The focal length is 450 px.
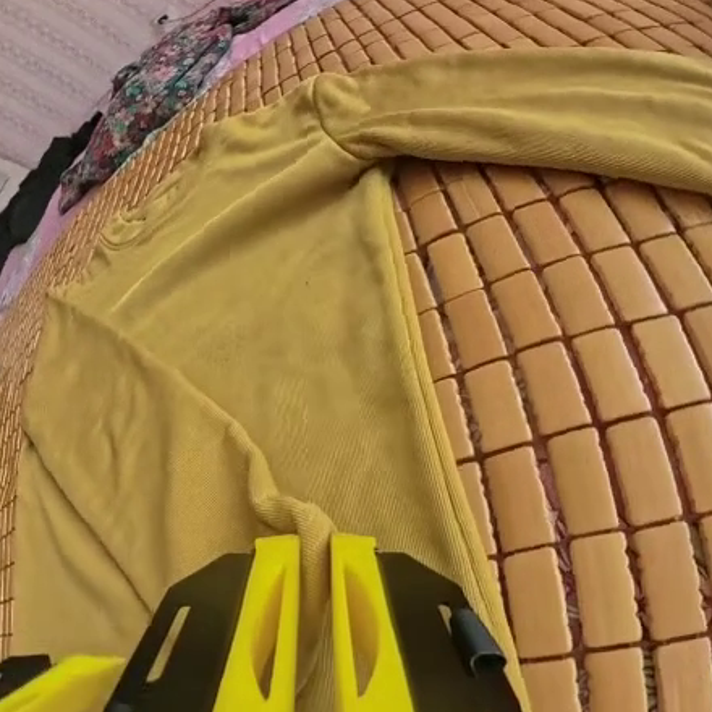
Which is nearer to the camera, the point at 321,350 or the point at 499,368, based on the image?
the point at 499,368

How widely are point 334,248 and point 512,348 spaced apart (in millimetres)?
133

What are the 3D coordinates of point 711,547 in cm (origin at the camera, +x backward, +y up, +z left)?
(-12.2, -5.2, -12.6)

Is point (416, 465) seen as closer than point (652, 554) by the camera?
No

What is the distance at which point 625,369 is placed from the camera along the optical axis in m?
0.169

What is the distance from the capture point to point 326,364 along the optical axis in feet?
0.789

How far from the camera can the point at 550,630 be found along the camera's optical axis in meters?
0.133

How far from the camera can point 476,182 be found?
25.8cm

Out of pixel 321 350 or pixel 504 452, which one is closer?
pixel 504 452

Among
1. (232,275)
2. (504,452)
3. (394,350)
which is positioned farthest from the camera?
(232,275)

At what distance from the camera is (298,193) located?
320 mm

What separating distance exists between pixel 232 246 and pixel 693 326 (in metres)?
0.298

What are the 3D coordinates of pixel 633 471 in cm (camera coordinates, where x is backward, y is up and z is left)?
(-14.9, -3.4, -10.3)

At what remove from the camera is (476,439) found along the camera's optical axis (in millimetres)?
185

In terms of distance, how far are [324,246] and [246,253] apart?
0.247ft

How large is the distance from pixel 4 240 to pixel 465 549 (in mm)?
1579

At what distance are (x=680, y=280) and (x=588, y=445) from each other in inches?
3.47

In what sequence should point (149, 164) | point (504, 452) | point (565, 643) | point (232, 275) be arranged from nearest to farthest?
1. point (565, 643)
2. point (504, 452)
3. point (232, 275)
4. point (149, 164)

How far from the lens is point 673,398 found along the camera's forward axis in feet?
0.507

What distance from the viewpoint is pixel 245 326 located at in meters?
0.296

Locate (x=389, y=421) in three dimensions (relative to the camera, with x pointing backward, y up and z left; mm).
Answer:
(-203, -28, -15)

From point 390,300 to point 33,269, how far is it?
0.968 m

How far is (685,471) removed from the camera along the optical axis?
0.140 m
